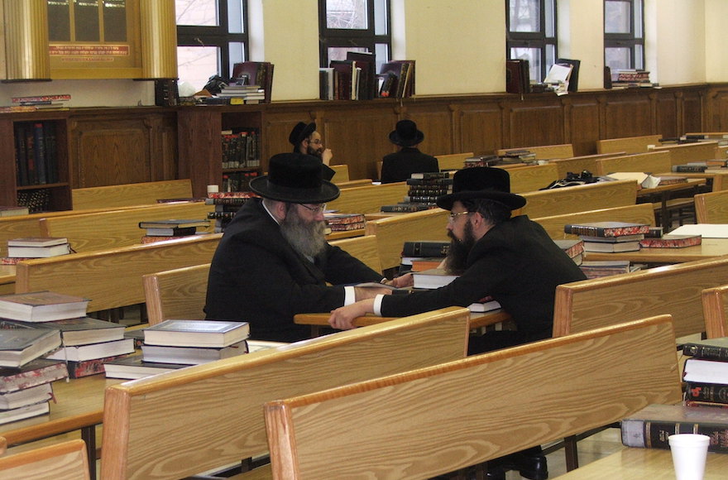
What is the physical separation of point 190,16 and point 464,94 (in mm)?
3443

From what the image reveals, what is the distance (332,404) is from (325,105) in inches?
355

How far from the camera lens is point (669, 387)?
2.62 metres

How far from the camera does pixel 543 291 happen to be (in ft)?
12.6

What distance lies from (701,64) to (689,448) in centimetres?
1567

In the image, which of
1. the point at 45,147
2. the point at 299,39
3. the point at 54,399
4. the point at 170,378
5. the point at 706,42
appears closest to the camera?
the point at 170,378

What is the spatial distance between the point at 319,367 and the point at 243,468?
1.37m

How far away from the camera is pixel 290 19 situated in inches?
418

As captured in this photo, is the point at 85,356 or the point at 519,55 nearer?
the point at 85,356

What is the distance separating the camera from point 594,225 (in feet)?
16.5

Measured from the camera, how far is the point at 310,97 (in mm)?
10820

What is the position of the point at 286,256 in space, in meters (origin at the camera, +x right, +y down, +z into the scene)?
(-0.28, 0.06, 4.18)

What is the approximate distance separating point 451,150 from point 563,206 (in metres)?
5.39

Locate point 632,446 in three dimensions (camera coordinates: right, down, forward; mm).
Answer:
(455, 350, 1953)

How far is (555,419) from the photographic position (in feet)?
7.76

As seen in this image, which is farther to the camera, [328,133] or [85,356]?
[328,133]

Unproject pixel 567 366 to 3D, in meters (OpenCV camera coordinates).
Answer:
(0.42, 0.26, 2.37)

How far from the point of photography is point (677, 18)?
15.8 meters

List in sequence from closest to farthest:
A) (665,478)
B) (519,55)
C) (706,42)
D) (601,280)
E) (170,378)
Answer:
1. (665,478)
2. (170,378)
3. (601,280)
4. (519,55)
5. (706,42)

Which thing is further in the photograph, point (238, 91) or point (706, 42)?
point (706, 42)

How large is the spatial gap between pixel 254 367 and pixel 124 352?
0.73 meters

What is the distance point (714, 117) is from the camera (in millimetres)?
16062

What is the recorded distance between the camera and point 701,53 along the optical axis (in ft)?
53.5
